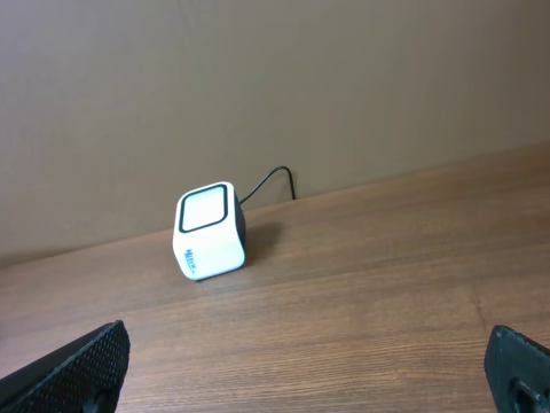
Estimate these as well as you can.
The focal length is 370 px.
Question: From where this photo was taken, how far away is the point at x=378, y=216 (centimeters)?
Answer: Depth: 50.6 cm.

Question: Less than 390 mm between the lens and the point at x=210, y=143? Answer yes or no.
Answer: No.

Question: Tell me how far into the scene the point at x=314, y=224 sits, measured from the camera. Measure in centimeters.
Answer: It's roughly 54.6 cm from the lens.

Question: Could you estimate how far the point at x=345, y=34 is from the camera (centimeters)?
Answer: Around 51.3 cm.

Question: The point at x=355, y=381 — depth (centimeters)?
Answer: It's about 29.1 cm away.

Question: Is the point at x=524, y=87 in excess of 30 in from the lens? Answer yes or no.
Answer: No.

